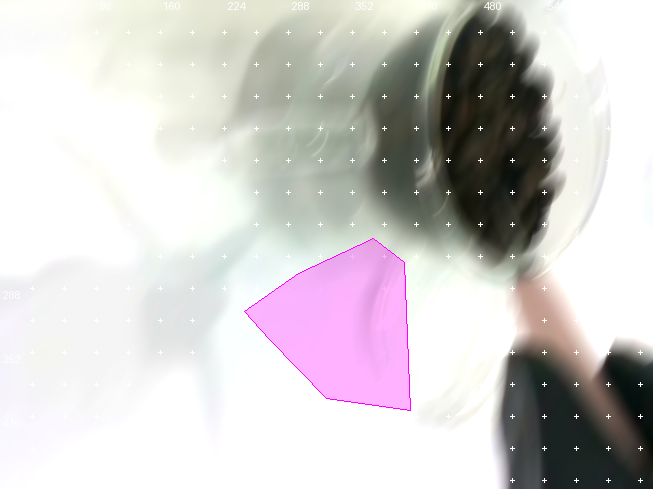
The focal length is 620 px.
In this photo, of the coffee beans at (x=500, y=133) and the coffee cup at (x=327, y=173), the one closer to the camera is the coffee beans.
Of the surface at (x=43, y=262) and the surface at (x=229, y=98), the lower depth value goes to the surface at (x=43, y=262).
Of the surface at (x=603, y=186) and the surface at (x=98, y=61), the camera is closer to the surface at (x=98, y=61).
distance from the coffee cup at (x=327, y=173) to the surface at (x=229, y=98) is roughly 49 mm
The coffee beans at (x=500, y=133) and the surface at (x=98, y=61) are 126 mm apart.
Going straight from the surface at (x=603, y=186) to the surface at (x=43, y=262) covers 306 mm.
